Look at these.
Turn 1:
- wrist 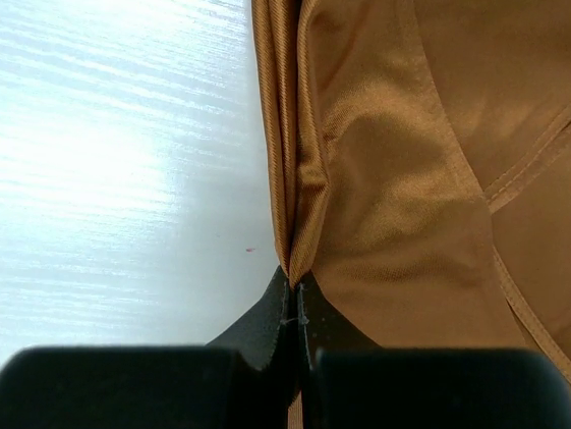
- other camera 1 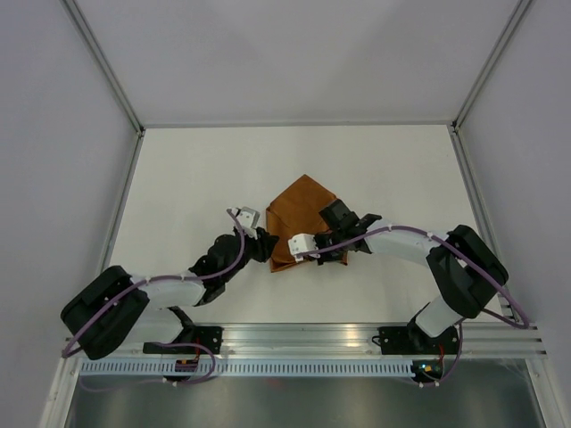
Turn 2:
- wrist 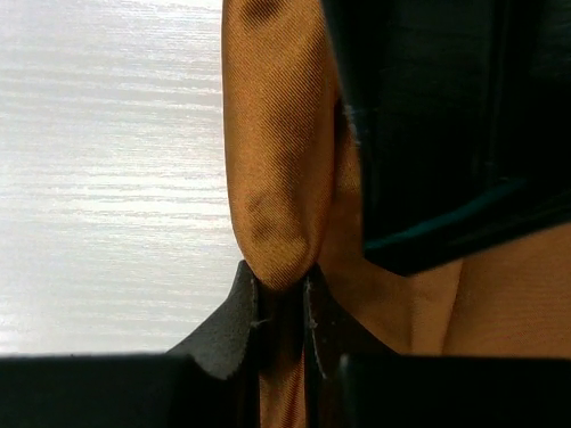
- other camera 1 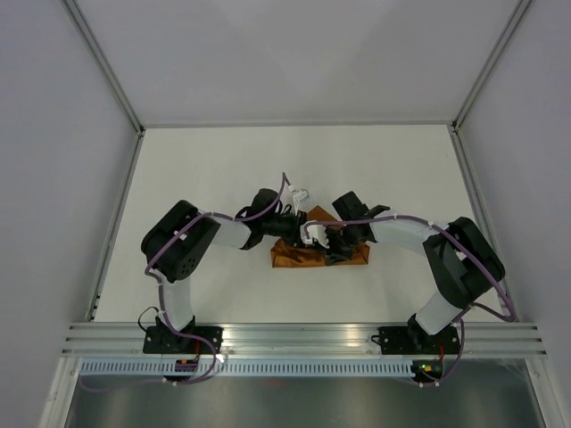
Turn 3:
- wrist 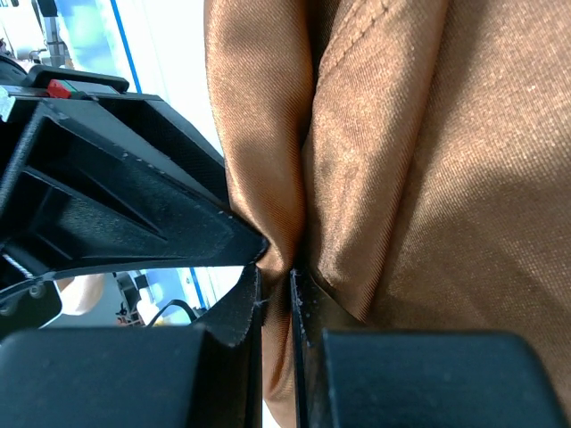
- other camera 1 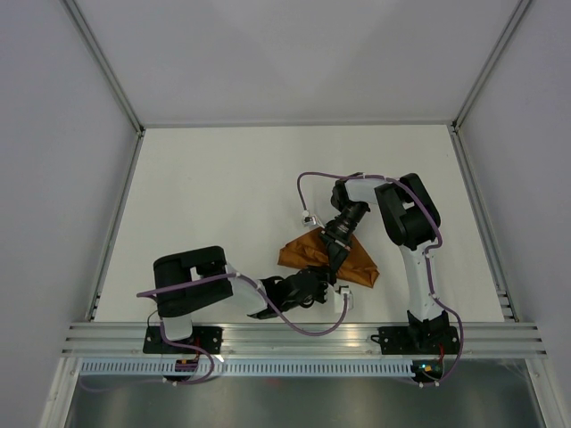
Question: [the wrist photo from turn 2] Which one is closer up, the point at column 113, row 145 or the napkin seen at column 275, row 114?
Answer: The napkin seen at column 275, row 114, I think.

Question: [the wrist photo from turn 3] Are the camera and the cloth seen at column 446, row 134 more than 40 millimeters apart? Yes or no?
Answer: yes

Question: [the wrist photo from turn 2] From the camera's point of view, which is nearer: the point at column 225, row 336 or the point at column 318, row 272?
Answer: The point at column 225, row 336 is closer.

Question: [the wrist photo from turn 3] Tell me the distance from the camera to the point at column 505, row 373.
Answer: Approximately 31 millimeters.

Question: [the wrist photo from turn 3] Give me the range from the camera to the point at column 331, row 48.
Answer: Somewhere near 92 millimeters.

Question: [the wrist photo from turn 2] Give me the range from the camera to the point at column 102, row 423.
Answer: I'd say 31 millimeters.

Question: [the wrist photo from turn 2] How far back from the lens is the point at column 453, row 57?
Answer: Approximately 63 millimeters.

